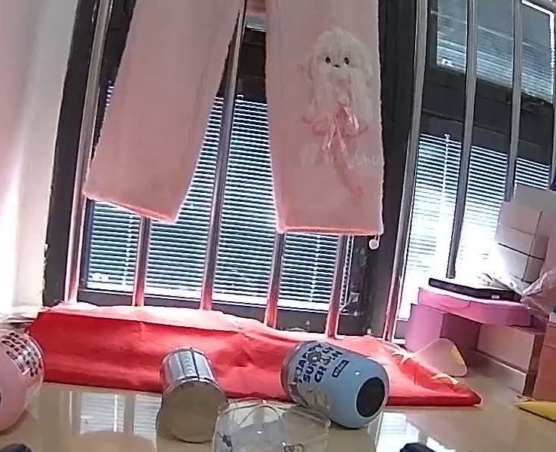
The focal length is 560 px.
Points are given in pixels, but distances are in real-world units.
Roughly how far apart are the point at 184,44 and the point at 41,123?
0.346m

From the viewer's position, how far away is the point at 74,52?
3.582 ft

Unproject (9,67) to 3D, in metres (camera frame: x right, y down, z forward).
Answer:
(-0.448, -0.288, 0.866)

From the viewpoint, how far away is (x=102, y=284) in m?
1.112

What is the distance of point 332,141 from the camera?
1.025m

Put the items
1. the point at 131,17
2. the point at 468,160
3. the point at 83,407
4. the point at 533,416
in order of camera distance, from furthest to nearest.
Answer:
1. the point at 468,160
2. the point at 131,17
3. the point at 533,416
4. the point at 83,407

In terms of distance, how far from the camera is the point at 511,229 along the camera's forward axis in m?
1.140

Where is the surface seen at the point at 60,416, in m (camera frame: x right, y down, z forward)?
(-0.220, 0.191, 0.518)

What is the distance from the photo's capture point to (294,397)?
65.0cm

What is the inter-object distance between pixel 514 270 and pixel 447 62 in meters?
0.508

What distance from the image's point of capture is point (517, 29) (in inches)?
48.36

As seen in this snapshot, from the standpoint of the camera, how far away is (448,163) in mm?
1267

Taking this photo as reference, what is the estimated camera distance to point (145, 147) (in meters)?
0.960

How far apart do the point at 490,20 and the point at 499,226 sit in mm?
523

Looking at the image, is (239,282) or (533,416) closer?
(533,416)

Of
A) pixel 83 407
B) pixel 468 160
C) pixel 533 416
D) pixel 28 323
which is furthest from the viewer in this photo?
pixel 468 160

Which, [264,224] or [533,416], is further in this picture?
[264,224]

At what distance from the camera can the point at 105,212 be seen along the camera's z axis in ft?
3.695

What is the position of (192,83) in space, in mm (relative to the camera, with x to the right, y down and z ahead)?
(-149, -261, 992)

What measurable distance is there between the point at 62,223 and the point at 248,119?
42.8cm

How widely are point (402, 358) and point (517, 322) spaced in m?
0.224

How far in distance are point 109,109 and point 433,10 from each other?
798 millimetres

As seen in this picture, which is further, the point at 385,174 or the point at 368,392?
the point at 385,174
